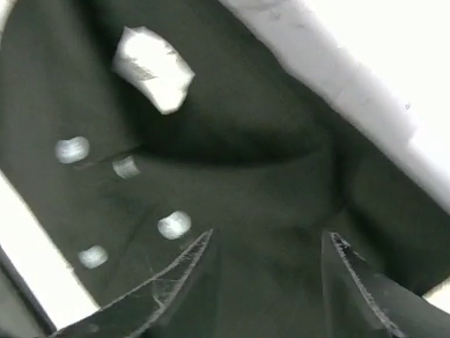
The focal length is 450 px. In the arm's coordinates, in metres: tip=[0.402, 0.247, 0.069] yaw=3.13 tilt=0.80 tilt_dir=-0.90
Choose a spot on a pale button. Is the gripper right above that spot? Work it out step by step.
Pale button: pixel (171, 226)
Spot straight below the gripper: (336, 203)
Gap right in the image ≈ -0.083 m
Gap up in the image ≈ -0.023 m
Image right, in the arm's axes = (cos(yaw), sin(yaw)) = (cos(3.13), sin(3.13)) = (-1.000, 0.012)
Image up, in the arm's axes = (-sin(yaw), cos(yaw)) = (-0.012, -1.000)
Move = gap right · image right + gap up · image up = -0.083 · (-1.000, 0.012) + (-0.023) · (-0.012, -1.000) = (0.083, 0.022) m
Goal = tip + move = (0.402, 0.247) + (0.083, 0.022) = (0.485, 0.269) m
Length of the move = √(0.083² + 0.022²) = 0.086 m
Lined up (within 0.02 m)? 0.086 ≥ 0.02, so no
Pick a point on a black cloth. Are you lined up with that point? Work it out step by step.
Black cloth: pixel (257, 159)
Spot straight below the gripper: (336, 203)
Gap right in the image ≈ -0.034 m
Gap up in the image ≈ 0.016 m
Image right, in the arm's axes = (cos(yaw), sin(yaw)) = (cos(3.13), sin(3.13)) = (-1.000, 0.012)
Image up, in the arm's axes = (-sin(yaw), cos(yaw)) = (-0.012, -1.000)
Move = gap right · image right + gap up · image up = -0.034 · (-1.000, 0.012) + 0.016 · (-0.012, -1.000) = (0.034, -0.016) m
Goal = tip + move = (0.402, 0.247) + (0.034, -0.016) = (0.436, 0.231) m
Length of the move = √(0.034² + (-0.016)²) = 0.038 m
Lined up (within 0.02 m)? 0.038 ≥ 0.02, so no
